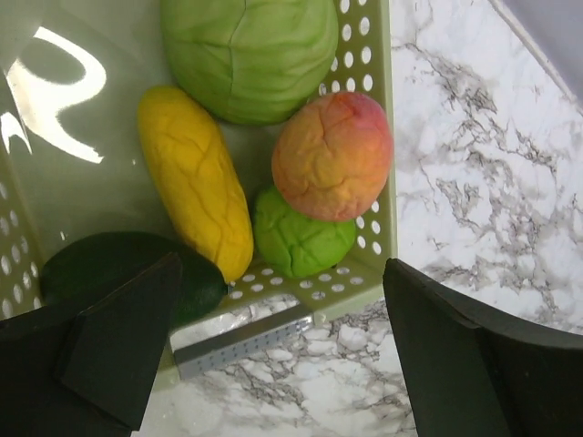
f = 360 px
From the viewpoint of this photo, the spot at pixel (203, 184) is 197 millimeters away.
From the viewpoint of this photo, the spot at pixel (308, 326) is 210 millimeters away.
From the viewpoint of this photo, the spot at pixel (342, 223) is 223 millimeters away.
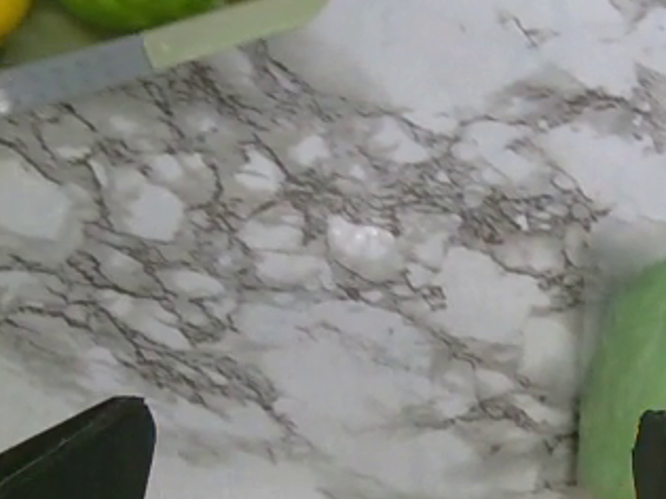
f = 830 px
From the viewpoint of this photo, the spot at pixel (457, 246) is 382 millimeters away.
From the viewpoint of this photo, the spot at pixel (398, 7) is 362 millimeters away.
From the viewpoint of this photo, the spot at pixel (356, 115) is 358 millimeters away.
